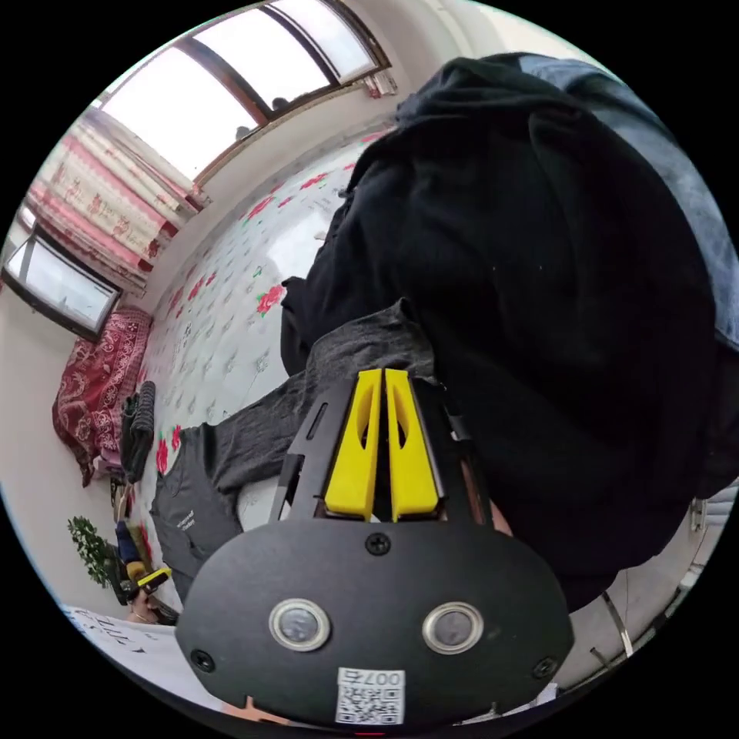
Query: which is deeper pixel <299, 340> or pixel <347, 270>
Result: pixel <299, 340>
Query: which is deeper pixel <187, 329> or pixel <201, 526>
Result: pixel <187, 329>
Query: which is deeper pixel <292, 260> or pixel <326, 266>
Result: pixel <292, 260>
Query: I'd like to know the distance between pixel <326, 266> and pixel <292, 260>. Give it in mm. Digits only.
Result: 336
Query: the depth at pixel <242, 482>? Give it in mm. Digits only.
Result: 366
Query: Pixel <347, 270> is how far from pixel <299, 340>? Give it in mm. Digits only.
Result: 173
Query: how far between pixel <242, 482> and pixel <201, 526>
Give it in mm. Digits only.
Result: 264
